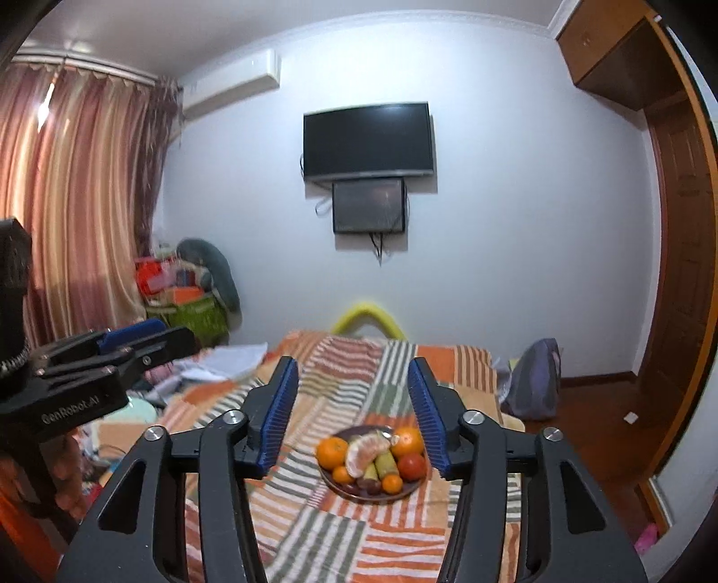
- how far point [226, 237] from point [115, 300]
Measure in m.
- 0.9 m
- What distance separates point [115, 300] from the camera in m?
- 1.3 m
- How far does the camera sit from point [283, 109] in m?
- 1.4 m
